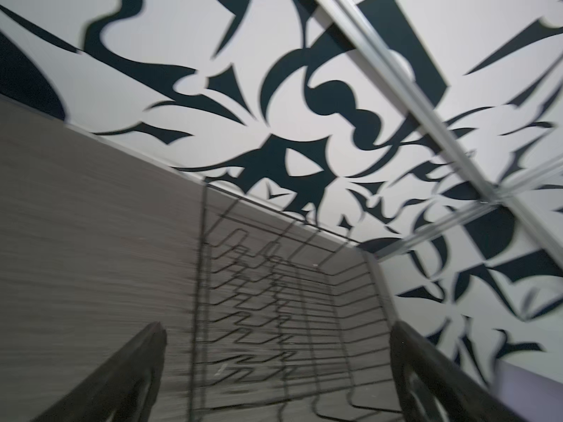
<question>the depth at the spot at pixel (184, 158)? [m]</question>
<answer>approx. 0.507 meters</answer>
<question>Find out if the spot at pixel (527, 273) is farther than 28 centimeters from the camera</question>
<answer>yes</answer>
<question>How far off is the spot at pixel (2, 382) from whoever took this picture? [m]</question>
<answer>approx. 0.220 meters</answer>
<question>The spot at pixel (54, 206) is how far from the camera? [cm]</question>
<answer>approx. 31.5 centimeters</answer>
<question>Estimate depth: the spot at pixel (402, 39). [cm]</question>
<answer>approx. 39.4 centimeters</answer>
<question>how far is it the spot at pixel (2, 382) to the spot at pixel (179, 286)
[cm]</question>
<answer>approx. 19.4 centimeters</answer>
